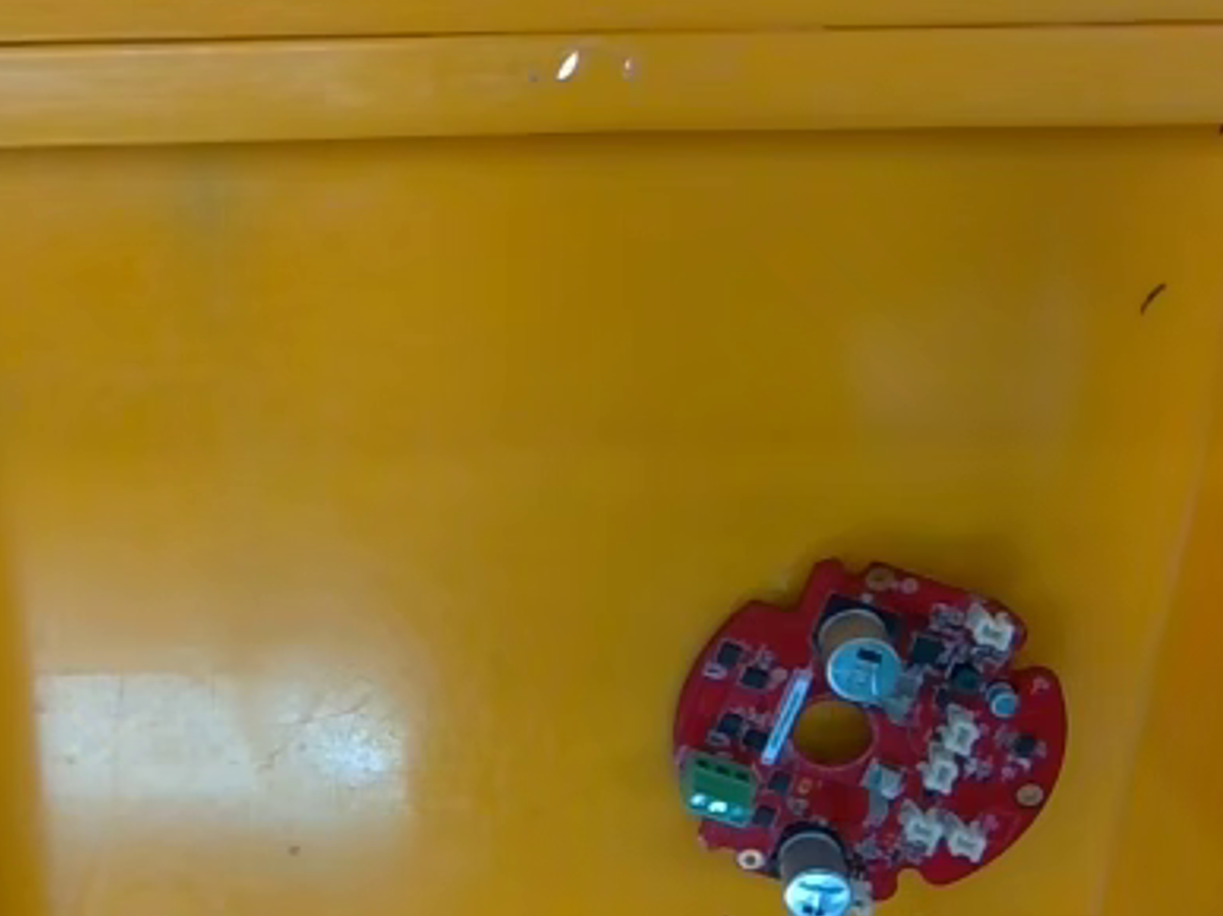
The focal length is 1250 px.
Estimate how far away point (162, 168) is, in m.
0.26
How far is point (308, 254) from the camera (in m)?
0.26
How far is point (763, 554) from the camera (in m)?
0.29
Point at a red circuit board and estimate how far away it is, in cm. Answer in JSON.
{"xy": [933, 759], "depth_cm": 29.4}
